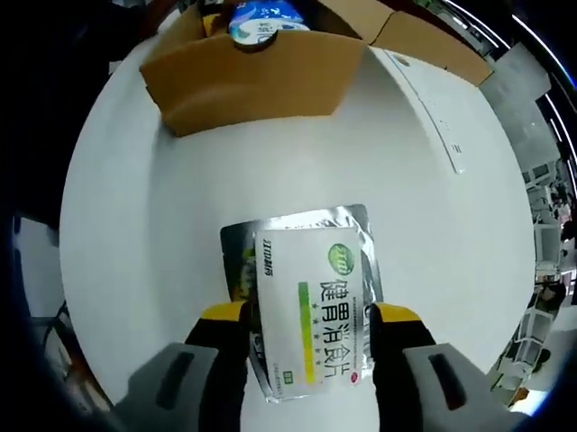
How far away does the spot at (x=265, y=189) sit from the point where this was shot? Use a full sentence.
Seen from the camera, the spot at (x=265, y=189) lies at a depth of 14.6 centimetres.

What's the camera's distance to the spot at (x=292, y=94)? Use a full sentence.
The spot at (x=292, y=94) appears at a camera distance of 13.1 centimetres.

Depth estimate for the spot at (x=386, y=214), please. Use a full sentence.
From the lens, the spot at (x=386, y=214) is about 15.9 centimetres away.

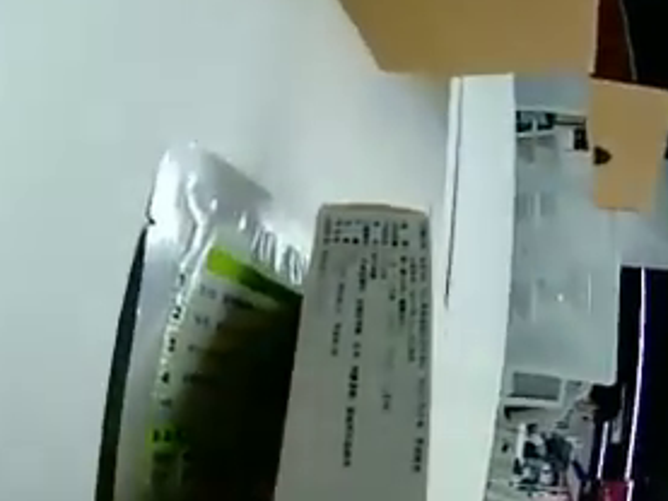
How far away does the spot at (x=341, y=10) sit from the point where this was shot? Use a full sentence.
Seen from the camera, the spot at (x=341, y=10) lies at a depth of 18.4 centimetres.

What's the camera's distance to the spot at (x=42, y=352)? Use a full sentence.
The spot at (x=42, y=352) appears at a camera distance of 7.3 centimetres.

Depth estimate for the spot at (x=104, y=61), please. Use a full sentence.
From the lens, the spot at (x=104, y=61) is about 8.5 centimetres away.

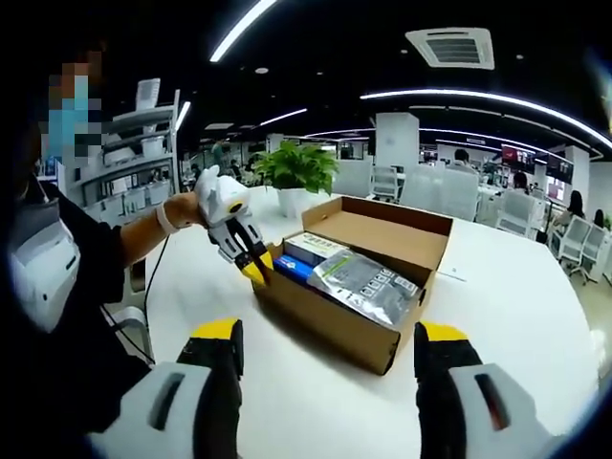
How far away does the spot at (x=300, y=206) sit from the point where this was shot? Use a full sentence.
Seen from the camera, the spot at (x=300, y=206) lies at a depth of 85.5 centimetres.

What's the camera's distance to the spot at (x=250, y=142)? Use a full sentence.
The spot at (x=250, y=142) appears at a camera distance of 518.8 centimetres.

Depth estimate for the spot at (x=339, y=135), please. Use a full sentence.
From the lens, the spot at (x=339, y=135) is about 513.9 centimetres away.

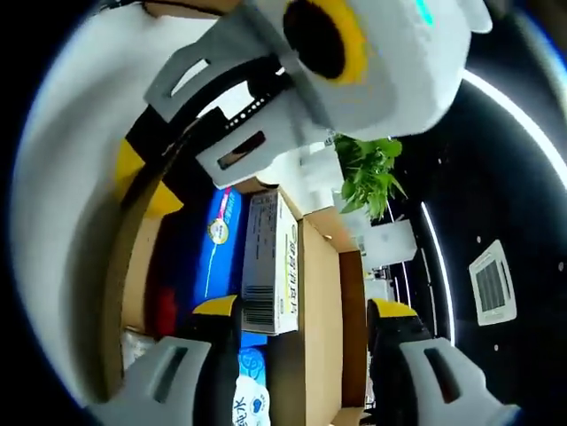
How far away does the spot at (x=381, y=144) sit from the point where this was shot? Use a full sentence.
Seen from the camera, the spot at (x=381, y=144) lies at a depth of 49.7 centimetres.

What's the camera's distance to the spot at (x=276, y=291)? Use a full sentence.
The spot at (x=276, y=291) appears at a camera distance of 12.4 centimetres.

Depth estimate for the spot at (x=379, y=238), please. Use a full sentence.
From the lens, the spot at (x=379, y=238) is about 518.6 centimetres away.

